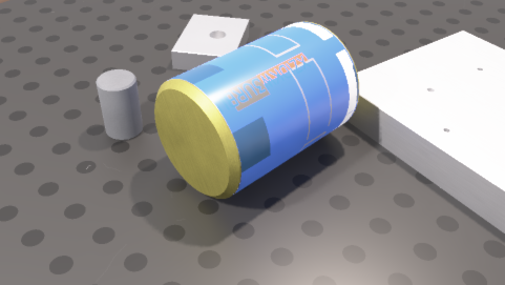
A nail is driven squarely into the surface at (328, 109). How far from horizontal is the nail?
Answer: approximately 10°
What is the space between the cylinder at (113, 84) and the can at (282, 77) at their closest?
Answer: approximately 3.1 cm
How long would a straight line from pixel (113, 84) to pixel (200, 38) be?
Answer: approximately 12.2 cm
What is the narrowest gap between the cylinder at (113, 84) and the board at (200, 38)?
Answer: approximately 7.3 cm
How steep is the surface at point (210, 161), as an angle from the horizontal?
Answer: approximately 90°
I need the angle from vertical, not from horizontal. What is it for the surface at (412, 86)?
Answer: approximately 90°
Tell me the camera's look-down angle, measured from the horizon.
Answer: approximately 39°
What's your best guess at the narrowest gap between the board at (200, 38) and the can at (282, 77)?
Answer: approximately 4.8 cm
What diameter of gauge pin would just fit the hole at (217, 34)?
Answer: approximately 1.4 cm
